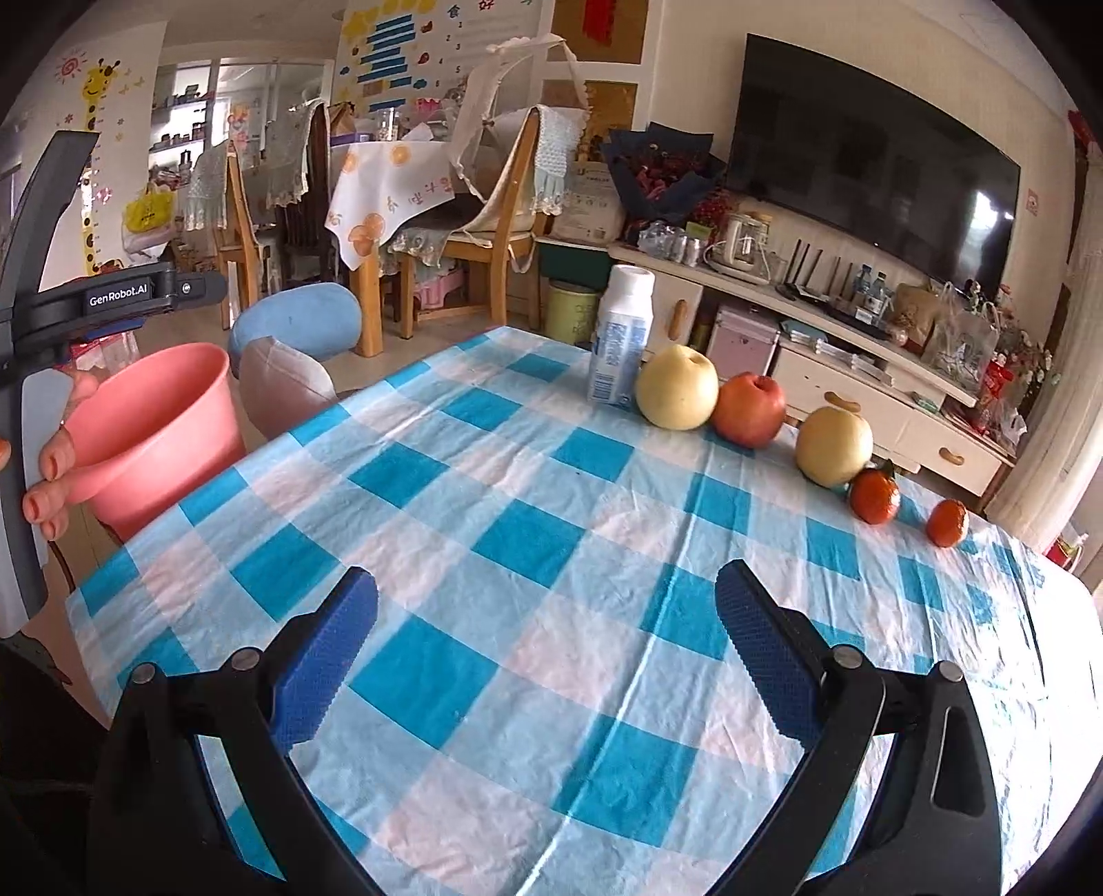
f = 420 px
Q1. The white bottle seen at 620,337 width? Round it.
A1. 5 cm

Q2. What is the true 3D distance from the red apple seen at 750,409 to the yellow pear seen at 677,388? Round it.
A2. 8 cm

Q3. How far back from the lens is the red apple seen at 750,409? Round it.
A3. 36 cm

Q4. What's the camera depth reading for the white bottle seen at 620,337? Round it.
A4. 37 cm

